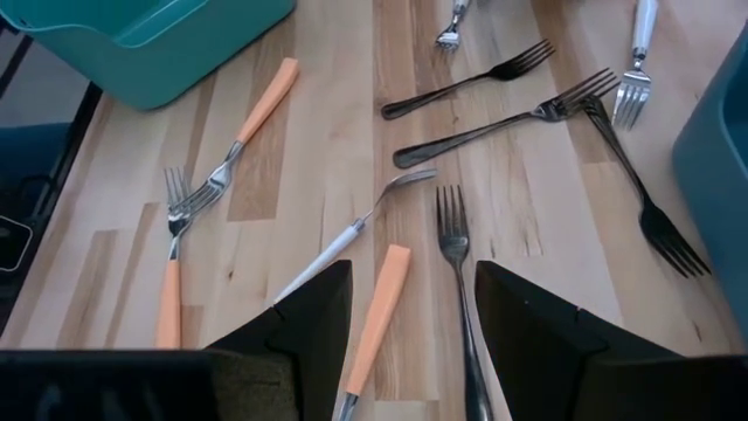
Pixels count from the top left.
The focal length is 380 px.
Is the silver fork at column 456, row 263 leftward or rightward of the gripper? right
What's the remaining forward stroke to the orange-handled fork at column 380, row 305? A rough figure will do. 6in
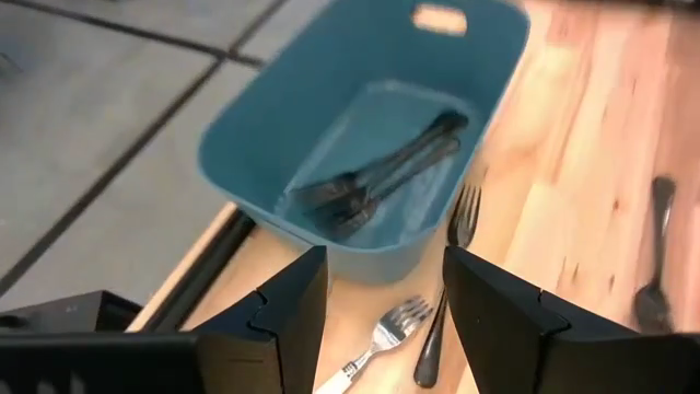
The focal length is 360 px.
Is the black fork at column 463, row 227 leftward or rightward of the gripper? right
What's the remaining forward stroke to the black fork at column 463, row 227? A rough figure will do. 8in
